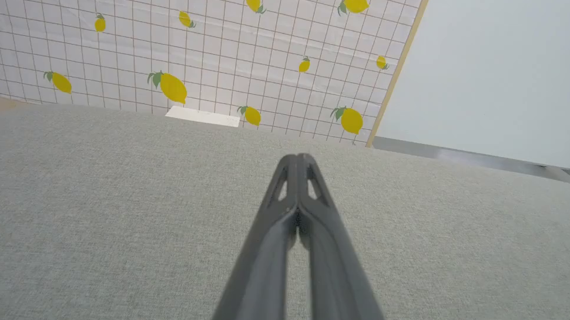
Input: quick q: the surface at <97, 46> farther from cam than the surface at <84, 274>?
Options: Yes | No
Output: Yes
Input: Depth of the surface at <475, 57> from the viewer?
Options: 4.72 m | 10.28 m | 2.17 m | 1.00 m
Output: 1.00 m
Input: camera to the surface at <392, 64> distance pls
Options: 0.49 m | 0.86 m
Output: 0.86 m
Input: Along the viewing direction, how far away is the surface at <359, 151>?
Options: 0.25 m | 0.46 m
Output: 0.46 m
Input: Tell me the distance between the camera and the surface at <553, 86>.
Options: 10.12 m | 1.08 m | 2.27 m | 4.80 m
Output: 1.08 m
Input: How much distance separates the camera from the surface at <517, 178>?
Options: 0.82 m | 0.49 m
Output: 0.49 m
